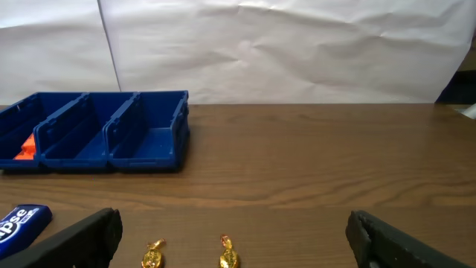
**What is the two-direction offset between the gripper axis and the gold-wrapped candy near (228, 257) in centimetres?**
left by 1.0; down by 15.2

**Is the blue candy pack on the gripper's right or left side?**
left

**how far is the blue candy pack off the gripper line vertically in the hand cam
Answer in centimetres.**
down by 14.1

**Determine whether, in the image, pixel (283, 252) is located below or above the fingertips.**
below

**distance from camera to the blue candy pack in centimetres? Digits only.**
27.3

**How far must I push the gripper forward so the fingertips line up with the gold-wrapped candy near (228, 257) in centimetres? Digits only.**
8.5

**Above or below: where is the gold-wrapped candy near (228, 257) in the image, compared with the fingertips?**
below

